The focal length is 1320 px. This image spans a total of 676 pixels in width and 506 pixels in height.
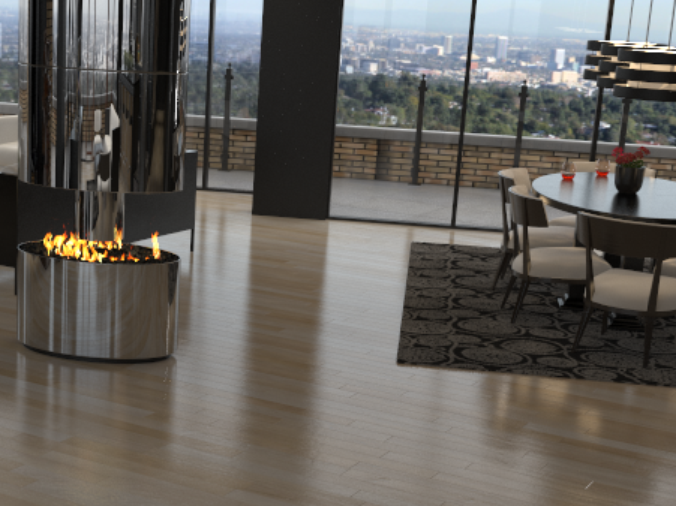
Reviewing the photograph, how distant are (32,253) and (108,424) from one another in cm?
143

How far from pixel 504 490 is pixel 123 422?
1705 mm

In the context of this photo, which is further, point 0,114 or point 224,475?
point 0,114

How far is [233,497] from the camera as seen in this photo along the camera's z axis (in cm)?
504

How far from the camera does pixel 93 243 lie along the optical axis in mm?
6674

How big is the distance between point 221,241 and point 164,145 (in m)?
3.77

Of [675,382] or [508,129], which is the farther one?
[508,129]

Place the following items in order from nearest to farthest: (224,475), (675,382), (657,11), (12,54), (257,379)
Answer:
1. (224,475)
2. (257,379)
3. (675,382)
4. (657,11)
5. (12,54)

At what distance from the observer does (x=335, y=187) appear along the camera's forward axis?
11.7 meters

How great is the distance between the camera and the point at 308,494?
16.8 feet

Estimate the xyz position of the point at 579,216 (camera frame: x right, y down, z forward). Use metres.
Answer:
(1.33, -0.19, 7.51)

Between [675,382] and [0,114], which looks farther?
[0,114]

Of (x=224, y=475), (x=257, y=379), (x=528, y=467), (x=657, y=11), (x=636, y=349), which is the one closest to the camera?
(x=224, y=475)

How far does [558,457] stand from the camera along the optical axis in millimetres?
5808

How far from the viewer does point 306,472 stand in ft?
17.7

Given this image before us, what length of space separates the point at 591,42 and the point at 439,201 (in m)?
2.61

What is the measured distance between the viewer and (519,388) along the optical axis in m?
6.84

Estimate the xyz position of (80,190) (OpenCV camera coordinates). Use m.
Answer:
(-1.32, -0.32, 6.76)

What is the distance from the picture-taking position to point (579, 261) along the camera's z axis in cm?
809

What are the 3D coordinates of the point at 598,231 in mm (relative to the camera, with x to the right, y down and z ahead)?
(1409, -108, 7386)

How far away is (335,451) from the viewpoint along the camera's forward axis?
18.6 ft

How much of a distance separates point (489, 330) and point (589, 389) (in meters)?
1.18

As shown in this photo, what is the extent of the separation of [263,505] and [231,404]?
4.14 ft
